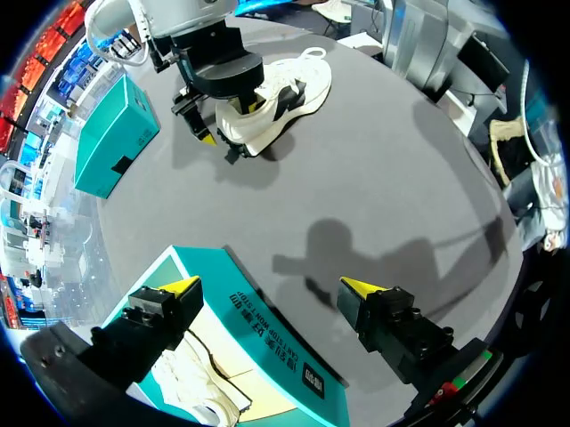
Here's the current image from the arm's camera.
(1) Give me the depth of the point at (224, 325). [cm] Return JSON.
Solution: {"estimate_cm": 16.5}
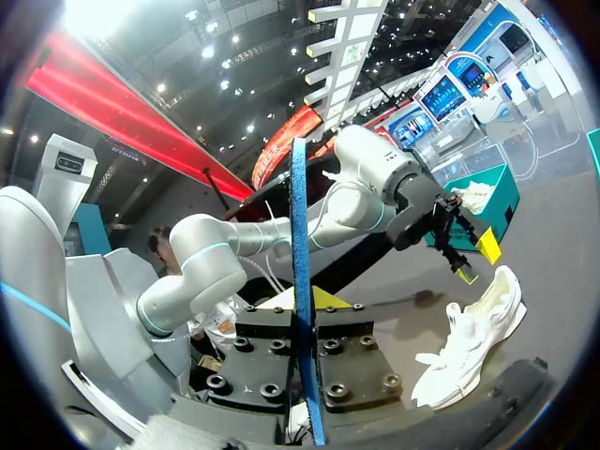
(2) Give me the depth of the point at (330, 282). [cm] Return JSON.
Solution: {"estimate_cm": 268.6}
